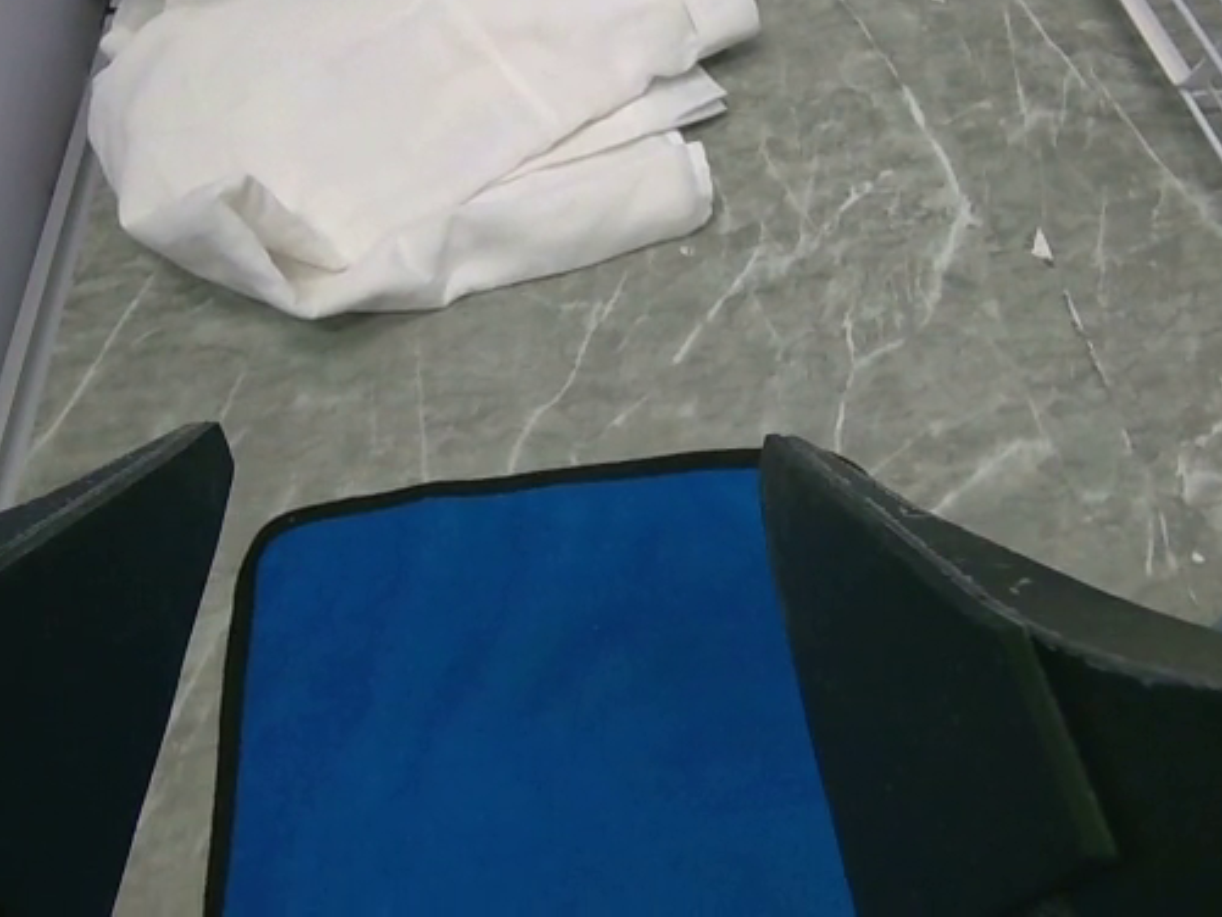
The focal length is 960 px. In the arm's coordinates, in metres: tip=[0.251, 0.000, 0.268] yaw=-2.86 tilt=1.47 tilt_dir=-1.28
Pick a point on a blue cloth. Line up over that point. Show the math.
Blue cloth: at (518, 698)
Going straight down, the gripper lands at: (549, 757)
Offset right in the image ~ -0.012 m
Offset up in the image ~ 0.021 m
Image right, in the arm's axes = (cos(yaw), sin(yaw)) = (cos(-2.86), sin(-2.86)) = (-0.961, -0.278)
Image up, in the arm's axes = (-sin(yaw), cos(yaw)) = (0.278, -0.961)
Move = offset right * image right + offset up * image up = -0.012 * (-0.961, -0.278) + 0.021 * (0.278, -0.961) = (0.017, -0.017) m
New position = tip + move = (0.251, 0.000) + (0.017, -0.017) = (0.268, -0.017) m
Distance to move = sqrt(0.017**2 + (-0.017)**2) = 0.024 m
Lined up before the move (within 0.02 m)? 0.024 >= 0.02, so no
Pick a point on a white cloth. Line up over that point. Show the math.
White cloth: at (393, 135)
Going straight down, the gripper lands at: (549, 757)
Offset right in the image ~ -0.084 m
Offset up in the image ~ 0.310 m
Image right, in the arm's axes = (cos(yaw), sin(yaw)) = (cos(-2.86), sin(-2.86)) = (-0.961, -0.278)
Image up, in the arm's axes = (-sin(yaw), cos(yaw)) = (0.278, -0.961)
Move = offset right * image right + offset up * image up = -0.084 * (-0.961, -0.278) + 0.310 * (0.278, -0.961) = (0.167, -0.275) m
New position = tip + move = (0.251, 0.000) + (0.167, -0.275) = (0.418, -0.275) m
Distance to move = sqrt(0.167**2 + (-0.275)**2) = 0.322 m
Lined up before the move (within 0.02 m)? 0.322 >= 0.02, so no
